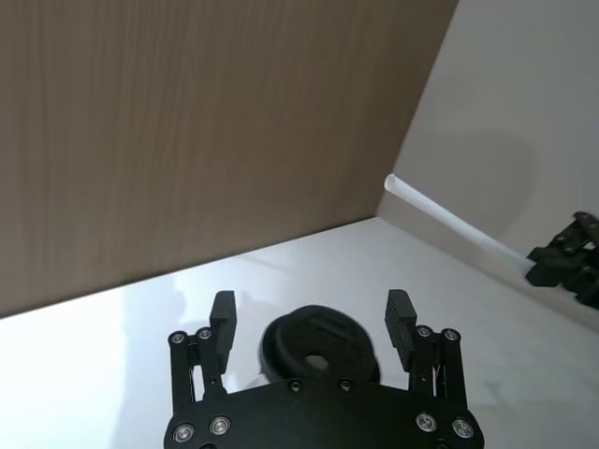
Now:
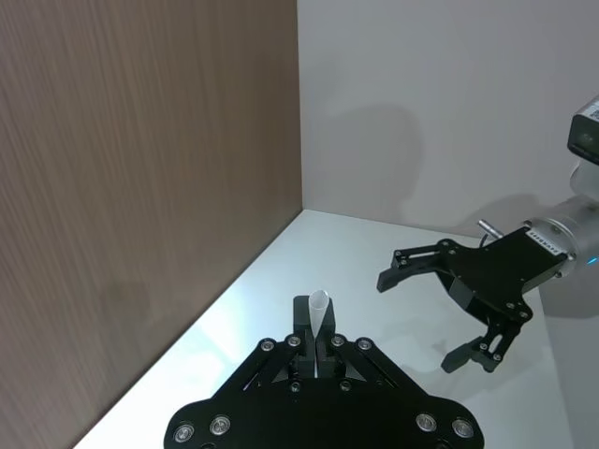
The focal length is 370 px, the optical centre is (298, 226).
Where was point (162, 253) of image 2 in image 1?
[270, 162]
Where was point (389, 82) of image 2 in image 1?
[563, 84]
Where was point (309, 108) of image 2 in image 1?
[456, 98]
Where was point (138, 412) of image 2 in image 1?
[193, 299]
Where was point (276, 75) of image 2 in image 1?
[437, 46]
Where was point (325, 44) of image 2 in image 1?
[500, 30]
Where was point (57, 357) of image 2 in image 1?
[148, 201]
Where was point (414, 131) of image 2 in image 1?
[573, 147]
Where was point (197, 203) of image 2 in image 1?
[319, 131]
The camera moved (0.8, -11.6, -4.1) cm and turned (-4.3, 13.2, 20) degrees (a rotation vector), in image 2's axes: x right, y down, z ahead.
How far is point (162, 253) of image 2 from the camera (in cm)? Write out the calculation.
Same point in image 1: (270, 162)
Lens distortion: small
With the camera's turn undone = (270, 162) rotated by (4.3, -13.2, -20) degrees = (155, 159)
Parallax in y = 159 − 253 = -94 px
Pixels from centre = 159 − 226 = -67 px
Depth = (focal length × move down − pixels from centre × move ahead) ÷ parallax = (370 × (-11.6) − (-67) × (-4.1)) ÷ (-94) = (-4292 − 274.7) ÷ (-94) = -4566.7 ÷ (-94) = 48.6 cm
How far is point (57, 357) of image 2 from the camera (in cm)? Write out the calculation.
Same point in image 1: (148, 201)
Lens distortion: small
With the camera's turn undone = (148, 201) rotated by (4.3, -13.2, -20) degrees = (33, 245)
Parallax in y = 245 − 357 = -112 px
Pixels from centre = 245 − 226 = 19 px
Depth = (focal length × move down − pixels from centre × move ahead) ÷ parallax = (370 × (-11.6) − 19 × (-4.1)) ÷ (-112) = (-4292 − (-77.9)) ÷ (-112) = -4214.1 ÷ (-112) = 37.6 cm
